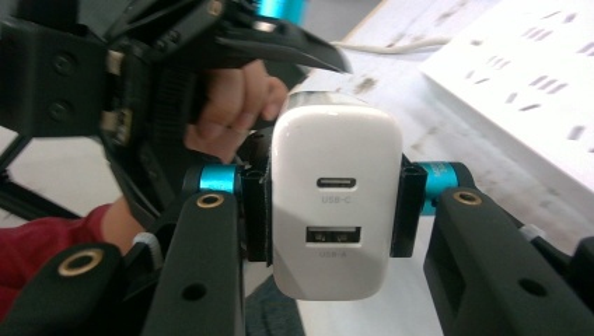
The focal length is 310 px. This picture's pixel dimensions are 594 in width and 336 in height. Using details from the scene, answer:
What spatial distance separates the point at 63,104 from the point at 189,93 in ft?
0.170

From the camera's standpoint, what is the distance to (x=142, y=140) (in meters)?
0.144

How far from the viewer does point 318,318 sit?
201mm

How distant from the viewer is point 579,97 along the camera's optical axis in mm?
141

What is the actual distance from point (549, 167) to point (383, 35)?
33.4 centimetres

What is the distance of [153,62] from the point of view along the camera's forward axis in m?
0.134

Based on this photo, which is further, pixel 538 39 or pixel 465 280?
pixel 538 39

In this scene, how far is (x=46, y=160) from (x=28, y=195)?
0.668 ft

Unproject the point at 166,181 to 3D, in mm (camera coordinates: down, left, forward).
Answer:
(6, 56, 131)

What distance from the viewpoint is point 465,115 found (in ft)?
0.679

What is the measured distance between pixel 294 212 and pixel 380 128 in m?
0.032

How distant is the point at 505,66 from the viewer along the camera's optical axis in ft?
0.604

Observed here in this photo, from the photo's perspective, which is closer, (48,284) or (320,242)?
(48,284)

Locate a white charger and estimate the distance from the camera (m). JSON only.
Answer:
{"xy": [336, 203], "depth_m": 0.084}

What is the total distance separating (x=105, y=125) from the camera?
146 mm

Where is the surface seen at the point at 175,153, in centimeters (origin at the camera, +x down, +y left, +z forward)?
(-0.7, 5.7, 14.3)

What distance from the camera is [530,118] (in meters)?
0.152

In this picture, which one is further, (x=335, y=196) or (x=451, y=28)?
(x=451, y=28)
